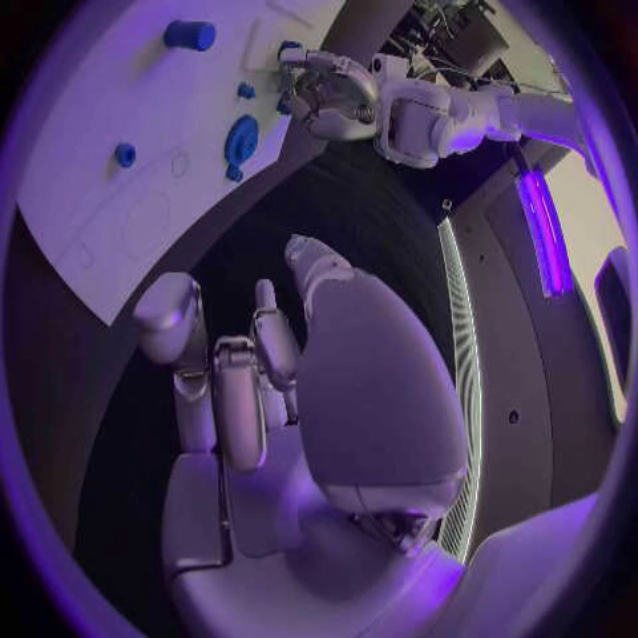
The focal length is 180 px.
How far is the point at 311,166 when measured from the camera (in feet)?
3.671

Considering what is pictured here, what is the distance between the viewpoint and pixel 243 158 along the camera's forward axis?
0.671 ft

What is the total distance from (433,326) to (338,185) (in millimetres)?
1142

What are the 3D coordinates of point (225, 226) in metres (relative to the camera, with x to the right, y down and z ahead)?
(-0.180, -0.151, 0.327)

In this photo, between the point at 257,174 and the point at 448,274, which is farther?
the point at 448,274

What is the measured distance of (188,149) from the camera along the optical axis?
129 mm

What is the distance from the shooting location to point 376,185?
154.6 cm

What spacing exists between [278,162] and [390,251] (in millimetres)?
1085

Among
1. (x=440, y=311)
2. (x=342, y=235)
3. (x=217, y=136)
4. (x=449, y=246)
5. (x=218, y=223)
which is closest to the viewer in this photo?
(x=217, y=136)

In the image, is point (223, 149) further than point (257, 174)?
No

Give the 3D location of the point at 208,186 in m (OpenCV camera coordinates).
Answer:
(-0.145, -0.146, 0.200)

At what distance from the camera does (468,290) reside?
1.405 m

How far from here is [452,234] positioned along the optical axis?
1.891 meters

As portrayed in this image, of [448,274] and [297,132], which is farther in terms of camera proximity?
[448,274]

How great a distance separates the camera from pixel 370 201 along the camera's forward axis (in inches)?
53.08

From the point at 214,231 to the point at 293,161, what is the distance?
0.977 feet

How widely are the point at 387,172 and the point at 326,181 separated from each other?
1.345 m

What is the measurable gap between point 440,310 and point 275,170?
1.609 metres

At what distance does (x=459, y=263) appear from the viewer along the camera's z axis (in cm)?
163.6

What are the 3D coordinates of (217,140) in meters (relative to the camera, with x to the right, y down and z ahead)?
(-0.115, -0.172, 0.158)

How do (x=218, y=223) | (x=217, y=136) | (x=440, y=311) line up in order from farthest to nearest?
1. (x=440, y=311)
2. (x=218, y=223)
3. (x=217, y=136)

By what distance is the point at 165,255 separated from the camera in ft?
0.636

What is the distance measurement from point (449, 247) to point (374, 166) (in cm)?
125.4
